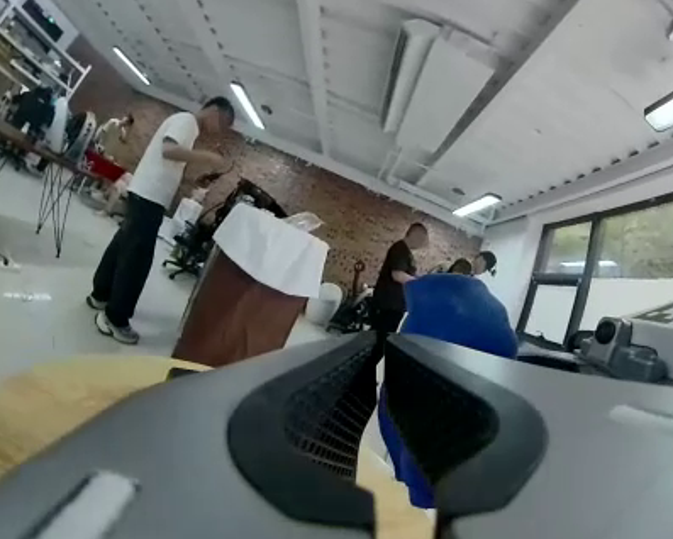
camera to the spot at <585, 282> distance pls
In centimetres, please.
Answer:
About 211 centimetres.
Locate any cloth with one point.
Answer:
<455, 317>
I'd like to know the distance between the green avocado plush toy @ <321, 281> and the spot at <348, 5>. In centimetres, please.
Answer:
I can't see the green avocado plush toy here.
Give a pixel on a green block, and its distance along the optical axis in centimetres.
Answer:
The camera can't see the green block from here.
